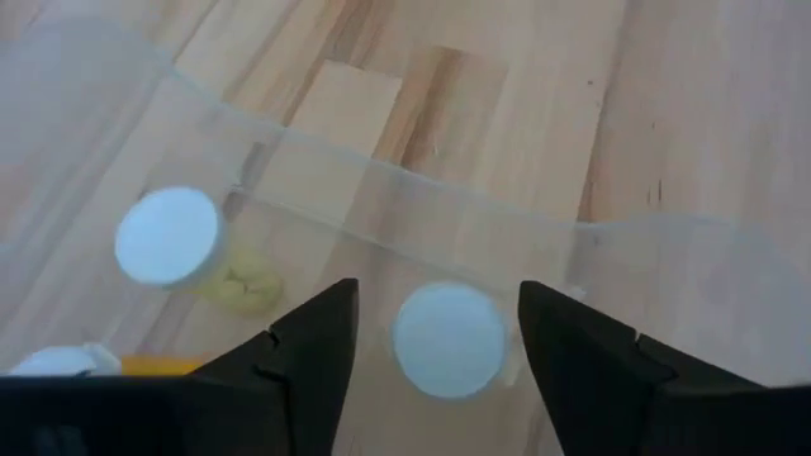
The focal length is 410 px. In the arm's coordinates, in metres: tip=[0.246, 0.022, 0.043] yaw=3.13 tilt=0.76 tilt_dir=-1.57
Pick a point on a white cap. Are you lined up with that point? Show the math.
White cap: pixel (446, 341)
Spot straight below the gripper: (446, 303)
Offset right in the image ≈ -0.001 m
Offset up in the image ≈ -0.011 m
Image right, in the arm's axes = (cos(yaw), sin(yaw)) = (cos(3.13), sin(3.13)) = (-1.000, 0.012)
Image up, in the arm's axes = (-sin(yaw), cos(yaw)) = (-0.012, -1.000)
Move = offset right * image right + offset up * image up = -0.001 * (-1.000, 0.012) + (-0.011) * (-0.012, -1.000) = (0.001, 0.011) m
Target = tip + move = (0.246, 0.022) + (0.001, 0.011) = (0.247, 0.033) m
Distance to move = sqrt(0.001^2 + 0.011^2) = 0.011 m
Lined up (within 0.02 m)? 0.011 < 0.02, so yes
